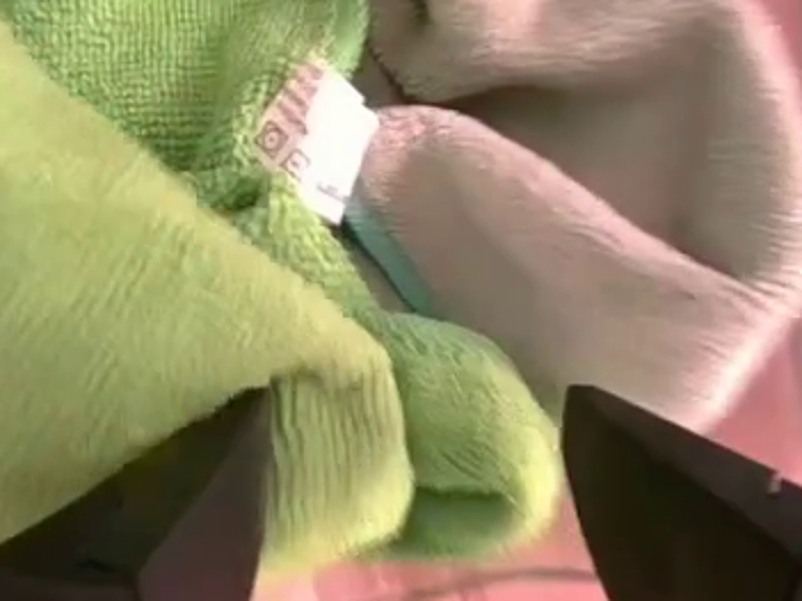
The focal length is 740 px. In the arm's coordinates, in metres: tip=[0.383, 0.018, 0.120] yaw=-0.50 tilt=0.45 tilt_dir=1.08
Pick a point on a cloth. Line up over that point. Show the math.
Cloth: at (172, 12)
Where the gripper would land: (419, 408)
Offset right in the picture ≈ -0.046 m
Offset up in the picture ≈ 0.072 m
Picture right, in the arm's axes = (cos(yaw), sin(yaw)) = (cos(-0.50), sin(-0.50)) = (0.878, -0.479)
Picture up, in the arm's axes = (-sin(yaw), cos(yaw)) = (0.479, 0.878)
Move = offset right × picture right + offset up × picture up = -0.046 × (0.878, -0.479) + 0.072 × (0.479, 0.878) = (-0.006, 0.085) m
Goal = tip + move = (0.383, 0.018) + (-0.006, 0.085) = (0.377, 0.103) m
Length of the move = √((-0.006)² + 0.085²) = 0.085 m
Lined up already (within 0.02 m)? 0.085 ≥ 0.02, so no
